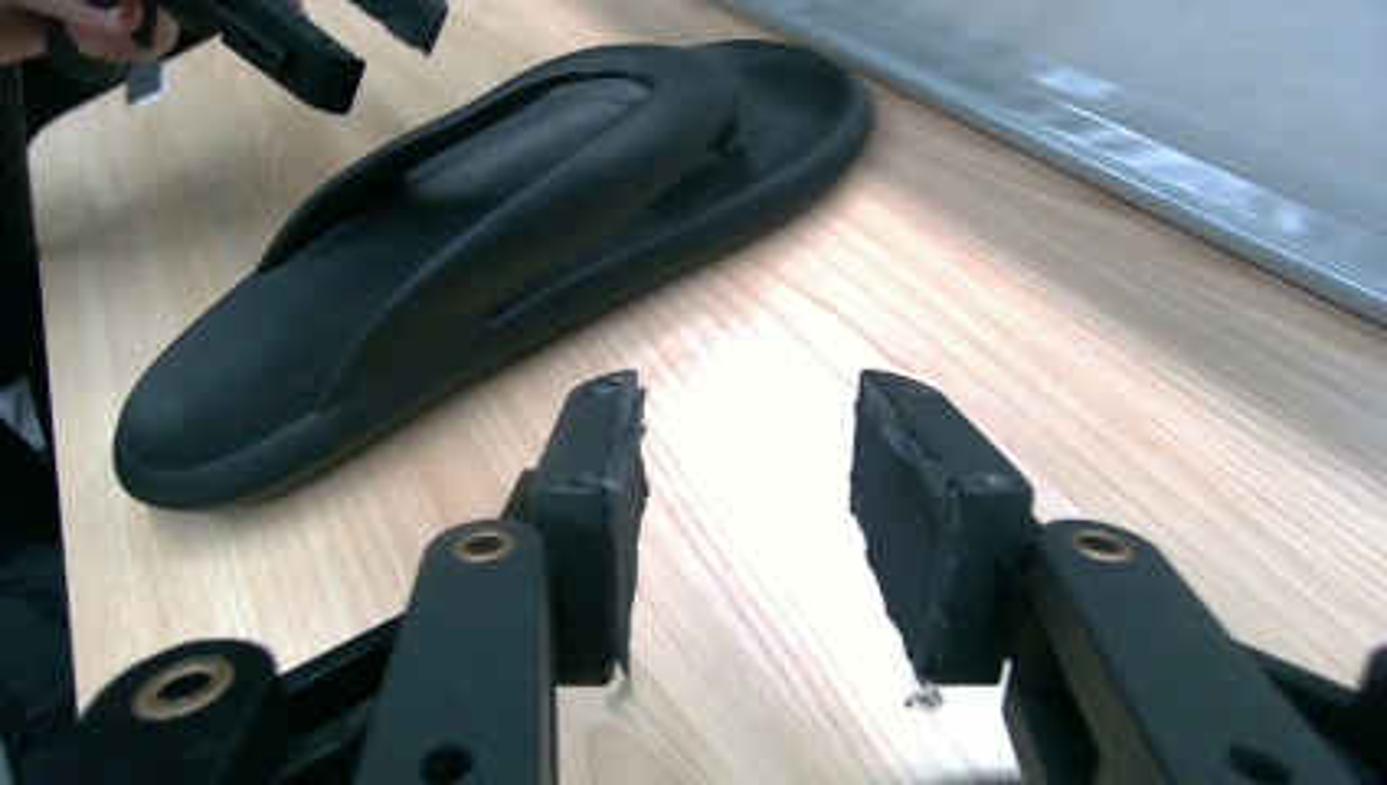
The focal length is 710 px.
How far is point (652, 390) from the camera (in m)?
0.23
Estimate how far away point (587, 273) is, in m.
0.23
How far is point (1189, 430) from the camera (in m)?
0.18
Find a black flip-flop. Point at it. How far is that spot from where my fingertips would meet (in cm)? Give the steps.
Where the fingertips would meet: at (748, 433), depth: about 11.2 cm
Black flip-flop: at (639, 155), depth: about 21.1 cm
Forward = object depth - fingertip depth = 21.1 - 11.2 = 9.9 cm
Right of the fingertips: about -2.4 cm
Down from the fingertips: about -7.7 cm
Distance = sqrt(forward^2 + right^2 + down^2) = sqrt(9.9^2 + (-2.4)^2 + (-7.7)^2) = 12.8 cm
